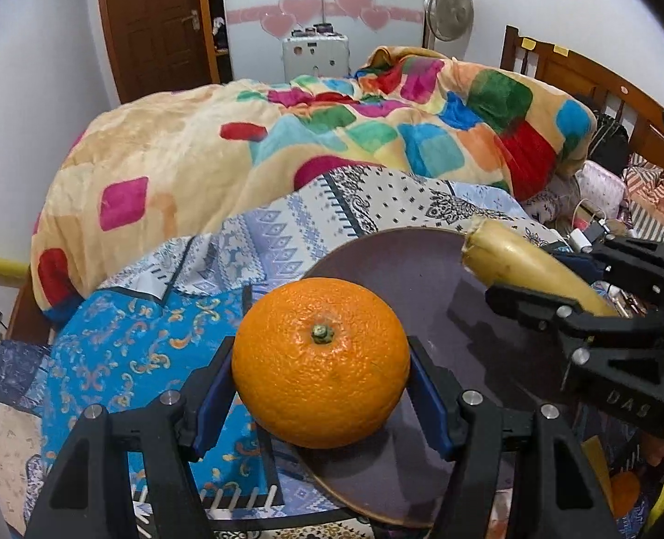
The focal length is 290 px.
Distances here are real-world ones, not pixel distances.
* **pixel (379, 383) to pixel (541, 329) dist:** 8.3 cm.
* **additional distance pixel (463, 235) beyond pixel (541, 329):** 10.3 cm.
* **z offset pixel (332, 32) from pixel (385, 481):** 110.2 cm.
* **viewer distance to pixel (379, 383):** 8.1 cm.
* **depth of pixel (530, 151):** 42.7 cm.
